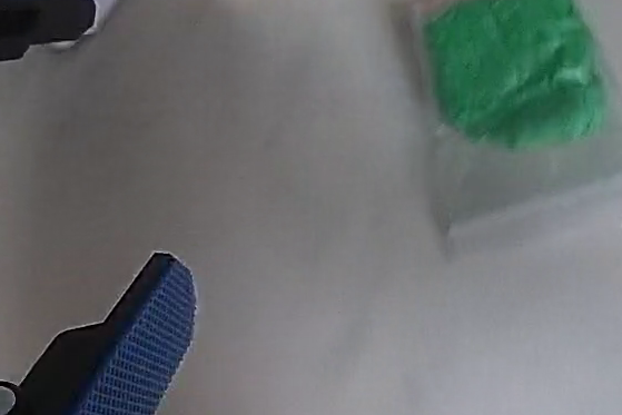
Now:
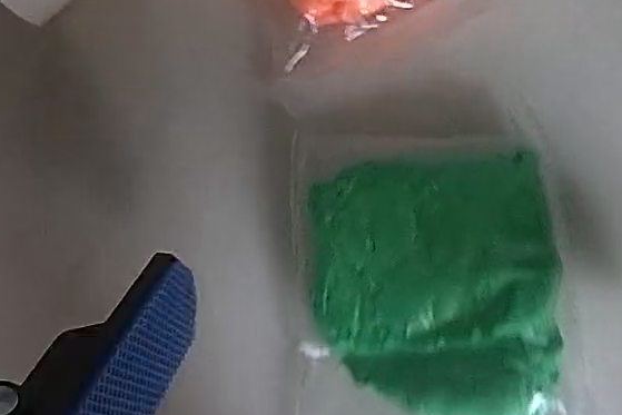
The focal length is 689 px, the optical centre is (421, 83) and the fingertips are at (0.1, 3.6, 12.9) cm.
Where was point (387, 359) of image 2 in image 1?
[492, 117]
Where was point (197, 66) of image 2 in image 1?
out of view
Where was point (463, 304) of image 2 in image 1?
[533, 66]
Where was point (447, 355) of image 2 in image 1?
[529, 102]
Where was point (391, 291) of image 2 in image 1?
[487, 71]
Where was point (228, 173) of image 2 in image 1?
[368, 51]
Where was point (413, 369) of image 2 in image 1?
[509, 118]
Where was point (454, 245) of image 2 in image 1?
[520, 31]
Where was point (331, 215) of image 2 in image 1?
[441, 37]
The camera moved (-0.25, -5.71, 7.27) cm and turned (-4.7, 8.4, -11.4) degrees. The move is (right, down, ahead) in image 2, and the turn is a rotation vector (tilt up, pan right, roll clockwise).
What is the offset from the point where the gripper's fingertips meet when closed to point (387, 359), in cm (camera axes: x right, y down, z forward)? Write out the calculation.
Same point in image 1: (492, 117)
Lens distortion: large, but it has little effect on this depth
Without the rotation = (492, 117) rotated by (4.7, -8.4, 11.4) degrees = (389, 64)
Parallax in y = 64 − 359 = -295 px
Pixels from centre = 64 − 83 = -19 px
Depth = (focal length × move down − pixels from centre × move ahead) / parallax = (689 × (-5.71) − (-19) × 7.27) / (-295) = (-3934.19 − (-138.13)) / (-295) = -3796.06 / (-295) = 12.9 cm
Right of the camera ≈ -0.7 cm
Down from the camera ≈ 5.5 cm
From the fingertips = (right, down, depth) − fingertips = (-0.7, 5.5, 12.9) − (0.1, 3.6, 12.9) = (-0.8, 1.9, 0.0) cm
Would closing now pinch that exact spot? maybe
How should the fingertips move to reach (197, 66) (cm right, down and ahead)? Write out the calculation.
Same point in image 1: out of view, so can't triangulate
Depth by eye ≈ 16.4 cm
Right of the camera ≈ -5.5 cm
Down from the camera ≈ -0.4 cm
From the fingertips = (right, down, depth) − fingertips = (-5.5, -0.4, 16.4) − (0.1, 3.6, 12.9) = (-5.6, -4.0, 3.5) cm
Would closing now pinch that exact spot? no
